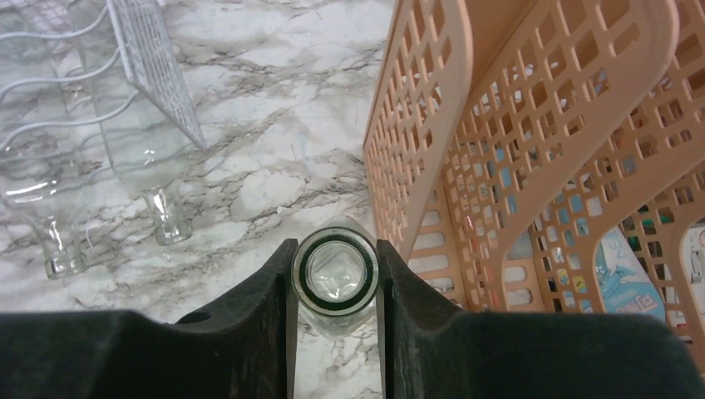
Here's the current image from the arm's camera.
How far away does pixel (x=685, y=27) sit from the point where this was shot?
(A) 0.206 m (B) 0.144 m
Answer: (A)
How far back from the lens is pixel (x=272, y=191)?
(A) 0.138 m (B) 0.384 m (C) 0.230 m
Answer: (B)
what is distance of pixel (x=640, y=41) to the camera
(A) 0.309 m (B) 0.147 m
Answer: (B)
